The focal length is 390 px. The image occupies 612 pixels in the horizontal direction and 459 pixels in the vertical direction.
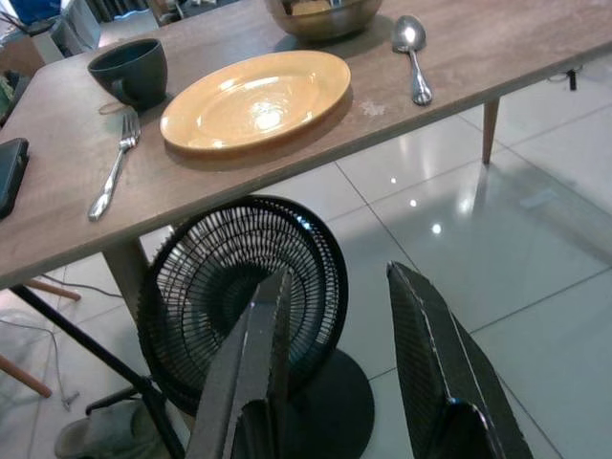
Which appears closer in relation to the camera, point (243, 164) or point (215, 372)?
point (215, 372)

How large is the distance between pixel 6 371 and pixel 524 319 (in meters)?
1.287

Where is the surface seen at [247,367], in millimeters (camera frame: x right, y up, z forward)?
(-12, -26, 72)

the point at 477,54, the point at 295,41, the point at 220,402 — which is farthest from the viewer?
the point at 295,41

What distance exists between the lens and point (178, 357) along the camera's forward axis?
1.706 feet

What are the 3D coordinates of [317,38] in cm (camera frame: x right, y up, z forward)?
(1.1, 24.3, 49.4)

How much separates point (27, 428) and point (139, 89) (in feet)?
3.321

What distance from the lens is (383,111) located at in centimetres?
35.7

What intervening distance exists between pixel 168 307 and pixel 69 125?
27.6 cm

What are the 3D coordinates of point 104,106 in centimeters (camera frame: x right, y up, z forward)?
(-28.0, 16.8, 52.9)

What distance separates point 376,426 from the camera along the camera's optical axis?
2.702 feet

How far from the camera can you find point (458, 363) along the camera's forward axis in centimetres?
7.2

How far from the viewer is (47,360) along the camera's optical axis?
114.8cm

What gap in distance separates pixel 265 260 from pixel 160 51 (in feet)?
1.015

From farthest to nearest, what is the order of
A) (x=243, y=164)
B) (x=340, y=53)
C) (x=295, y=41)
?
(x=295, y=41), (x=340, y=53), (x=243, y=164)

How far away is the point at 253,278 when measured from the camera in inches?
22.58

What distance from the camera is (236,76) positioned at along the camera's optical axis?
1.534 ft

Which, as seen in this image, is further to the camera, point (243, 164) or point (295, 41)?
point (295, 41)

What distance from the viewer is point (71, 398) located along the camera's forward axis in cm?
103.1

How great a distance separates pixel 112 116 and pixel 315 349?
43.3 cm

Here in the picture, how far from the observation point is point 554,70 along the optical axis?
0.355 meters

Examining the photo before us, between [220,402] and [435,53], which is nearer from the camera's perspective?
[220,402]

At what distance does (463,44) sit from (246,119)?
0.828 feet
